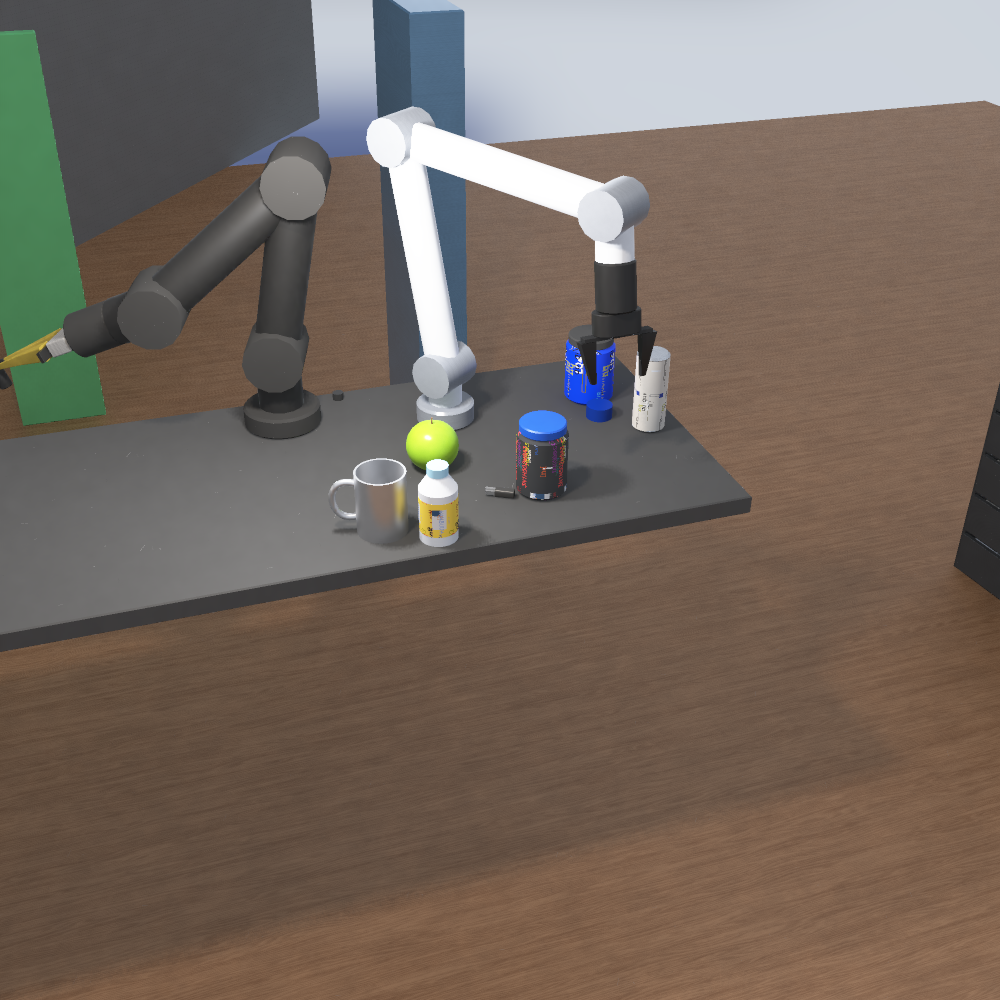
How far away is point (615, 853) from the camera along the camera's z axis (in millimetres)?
2298

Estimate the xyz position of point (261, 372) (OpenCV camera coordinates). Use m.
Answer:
(-0.370, -0.198, 1.876)

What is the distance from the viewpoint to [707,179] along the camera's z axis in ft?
19.24

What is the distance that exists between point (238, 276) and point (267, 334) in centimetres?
304.4

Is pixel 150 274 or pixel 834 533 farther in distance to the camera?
pixel 834 533

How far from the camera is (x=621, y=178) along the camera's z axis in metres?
1.67

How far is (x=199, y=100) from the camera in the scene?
5.65m

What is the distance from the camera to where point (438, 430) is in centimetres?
181.3

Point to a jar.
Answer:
[576,371]

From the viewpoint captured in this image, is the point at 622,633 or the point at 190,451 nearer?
the point at 190,451

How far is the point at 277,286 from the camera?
1819 millimetres

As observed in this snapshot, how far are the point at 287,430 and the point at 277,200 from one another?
37.1 cm

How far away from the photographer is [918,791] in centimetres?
244.0

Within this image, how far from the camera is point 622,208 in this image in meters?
1.62

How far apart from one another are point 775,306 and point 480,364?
1216 millimetres

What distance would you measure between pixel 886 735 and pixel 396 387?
4.310 feet

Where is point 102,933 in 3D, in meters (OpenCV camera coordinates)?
(-0.702, 0.765, 2.136)

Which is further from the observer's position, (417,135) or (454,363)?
(454,363)
